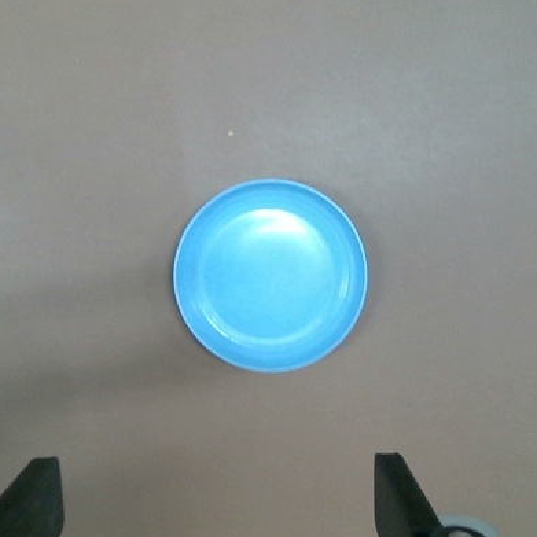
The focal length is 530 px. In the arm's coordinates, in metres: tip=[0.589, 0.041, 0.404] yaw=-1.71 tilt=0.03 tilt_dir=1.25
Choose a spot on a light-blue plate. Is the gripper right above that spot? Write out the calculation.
Light-blue plate: pixel (269, 264)
Where the gripper would land: (251, 285)
Offset right in the picture ≈ 0.019 m
Offset up in the picture ≈ 0.021 m
Picture right, in the arm's axes = (cos(yaw), sin(yaw)) = (cos(-1.71), sin(-1.71)) = (-0.139, -0.990)
Picture up, in the arm's axes = (-sin(yaw), cos(yaw)) = (0.990, -0.139)
Move = offset right × picture right + offset up × picture up = 0.019 × (-0.139, -0.990) + 0.021 × (0.990, -0.139) = (0.018, -0.022) m
Goal = tip + move = (0.589, 0.041) + (0.018, -0.022) = (0.607, 0.019) m
Length of the move = √(0.018² + (-0.022)²) = 0.028 m
Lined up (within 0.02 m)? 0.028 ≥ 0.02, so no
